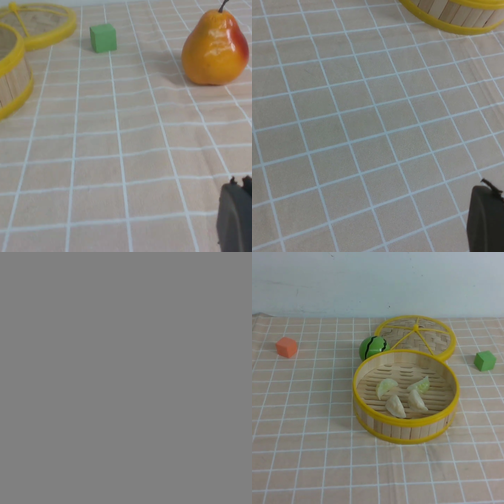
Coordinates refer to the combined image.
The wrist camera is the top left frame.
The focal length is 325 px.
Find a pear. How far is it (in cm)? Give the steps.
Position in the image: (214, 50)
Edge pixels: (200, 19), (227, 83)
Size in pixels = sqrt((227 - 200)**2 + (83 - 19)**2) = 69 px
True size ~ 8.7 cm
Distance from the camera = focal length * true size / size in pixels = 325 * 8.7 / 69 = 41.0 cm
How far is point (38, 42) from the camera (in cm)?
56.0
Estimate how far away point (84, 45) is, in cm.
56.7
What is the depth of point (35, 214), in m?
0.282
